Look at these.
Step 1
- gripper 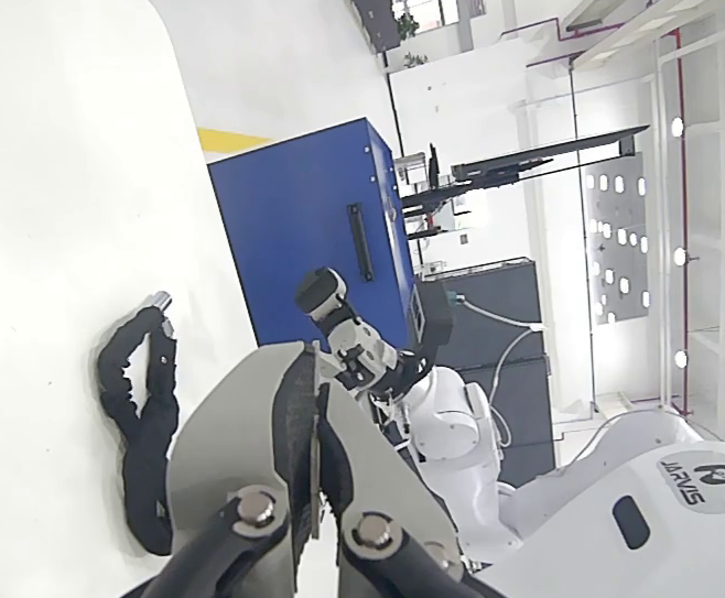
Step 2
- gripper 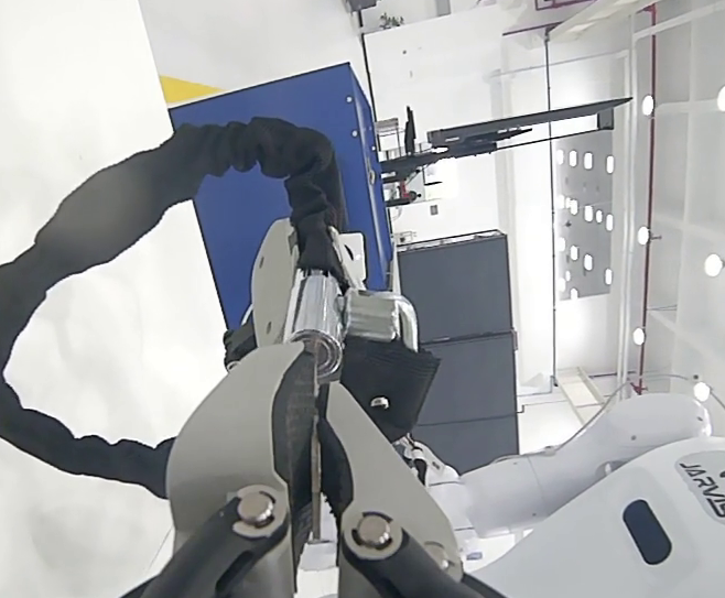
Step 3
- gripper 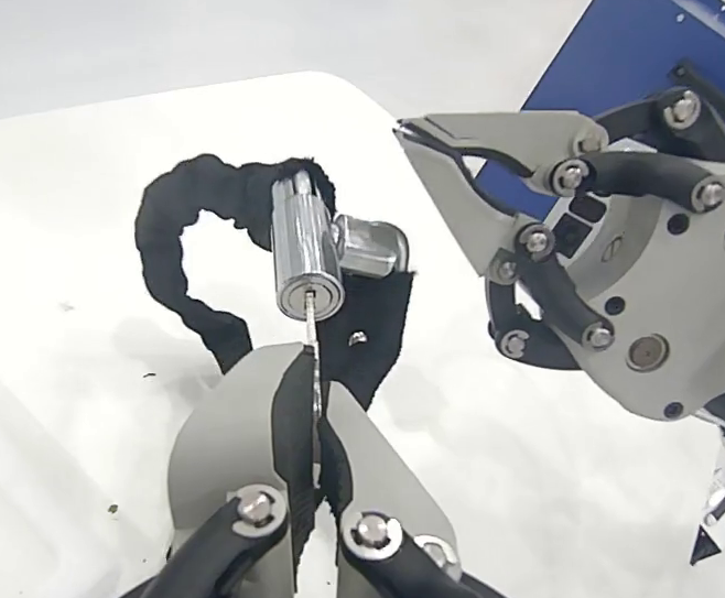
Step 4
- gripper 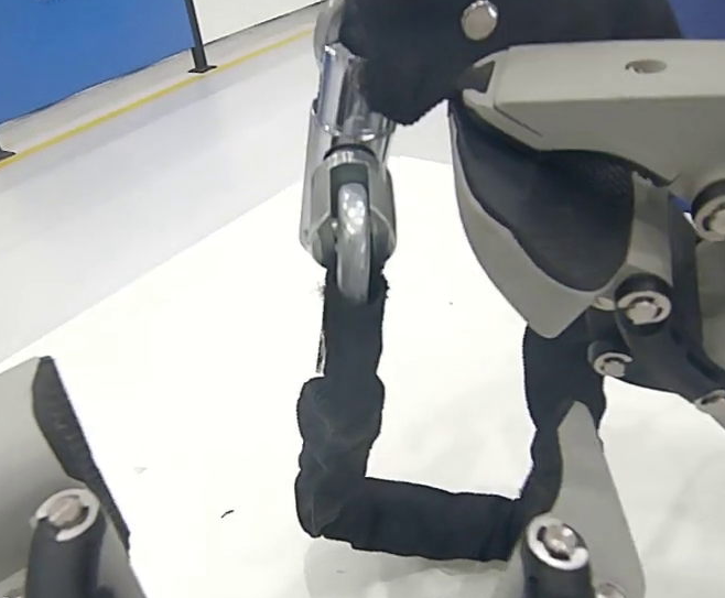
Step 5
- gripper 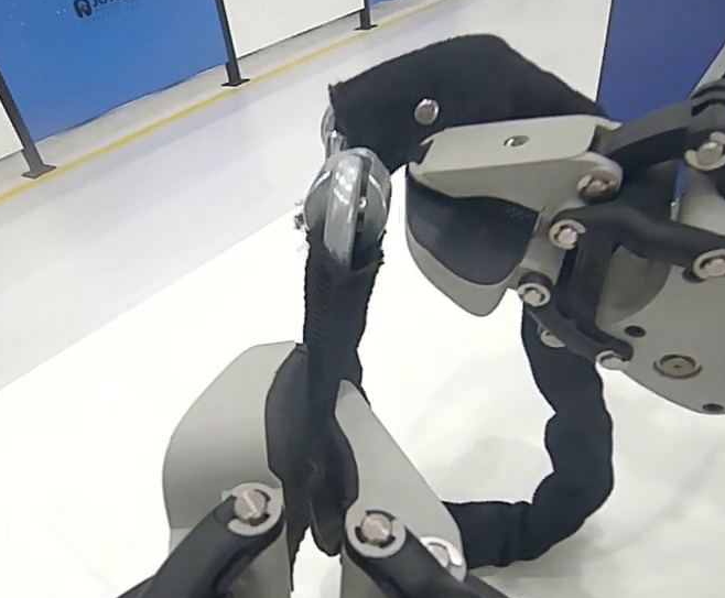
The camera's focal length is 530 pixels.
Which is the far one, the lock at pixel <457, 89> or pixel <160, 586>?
That would be the lock at pixel <457, 89>.
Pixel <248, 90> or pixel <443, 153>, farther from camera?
It's pixel <248, 90>.
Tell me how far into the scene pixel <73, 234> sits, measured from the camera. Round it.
Roughly 2.1 m.
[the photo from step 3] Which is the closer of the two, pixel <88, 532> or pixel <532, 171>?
I'd say pixel <532, 171>.
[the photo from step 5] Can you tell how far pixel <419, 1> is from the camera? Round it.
That's 4.8 m.
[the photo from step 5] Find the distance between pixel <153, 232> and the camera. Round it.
About 2.0 m.
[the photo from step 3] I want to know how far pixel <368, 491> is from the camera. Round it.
Around 0.1 m.
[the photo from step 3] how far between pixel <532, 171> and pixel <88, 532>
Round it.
They're about 0.2 m apart.
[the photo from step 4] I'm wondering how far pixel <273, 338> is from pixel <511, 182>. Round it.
0.3 m
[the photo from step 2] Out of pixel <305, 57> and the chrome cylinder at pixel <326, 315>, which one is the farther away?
I'd go with pixel <305, 57>.
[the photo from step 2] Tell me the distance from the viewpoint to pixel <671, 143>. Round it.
The depth is 6.7 m.
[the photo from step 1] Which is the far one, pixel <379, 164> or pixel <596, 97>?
Pixel <596, 97> is the more distant one.
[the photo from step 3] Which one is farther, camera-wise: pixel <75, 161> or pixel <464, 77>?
Pixel <464, 77> is further away.
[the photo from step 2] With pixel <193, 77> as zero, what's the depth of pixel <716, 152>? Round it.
Close to 3.5 m.
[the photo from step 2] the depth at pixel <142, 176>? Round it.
0.2 m from the camera.
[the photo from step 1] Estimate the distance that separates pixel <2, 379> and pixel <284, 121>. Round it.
~3.6 m
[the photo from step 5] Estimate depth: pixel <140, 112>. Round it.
It's about 3.2 m away.
